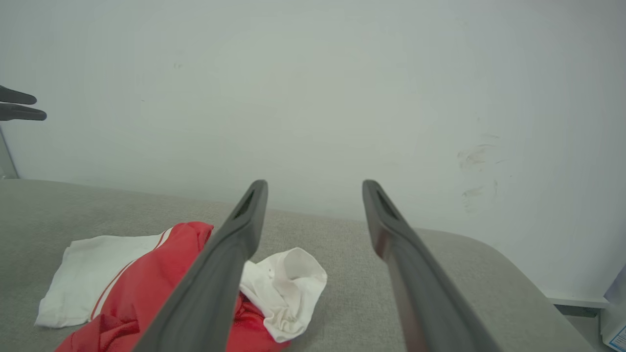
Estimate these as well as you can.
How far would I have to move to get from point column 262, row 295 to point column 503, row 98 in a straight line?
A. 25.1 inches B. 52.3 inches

A

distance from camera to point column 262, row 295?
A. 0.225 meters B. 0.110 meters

A

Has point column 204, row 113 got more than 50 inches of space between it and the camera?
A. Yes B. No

B

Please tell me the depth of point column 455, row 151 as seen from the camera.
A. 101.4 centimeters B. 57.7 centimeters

B

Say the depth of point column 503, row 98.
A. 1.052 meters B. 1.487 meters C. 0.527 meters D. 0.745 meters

C

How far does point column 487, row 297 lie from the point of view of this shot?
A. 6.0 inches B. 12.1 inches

B

